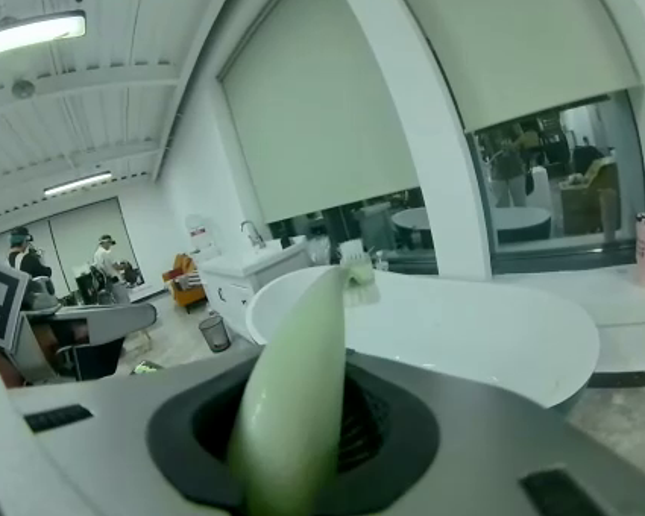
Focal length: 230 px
Q: Between the spot at pixel (334, 181) and the bathtub at (478, 319), how far is it? [metres] Answer in a sentence.
A: That's roughly 1.04 m.
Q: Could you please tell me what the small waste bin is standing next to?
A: The waste bin is on the floor next to the white sink cabinet.
Q: Tell me the distance between the spot at pixel (166, 246) and the spot at pixel (316, 140). [metres] Tell me briefly.
A: Approximately 5.14 m.
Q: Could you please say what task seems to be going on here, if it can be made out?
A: The exact task isn't clear, but the gripper seems to be positioned near a white bathtub, perhaps to handle or clean something there.
Q: the depth at the bathtub at (478, 319)? [metres] Tell me briefly.
A: Around 0.84 m.
Q: Distance of the spot at pixel (166, 246) from the lens? [metres] Tell me briefly.
A: Close to 4.80 m.
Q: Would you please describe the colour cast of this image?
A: A slightly greenish tint.
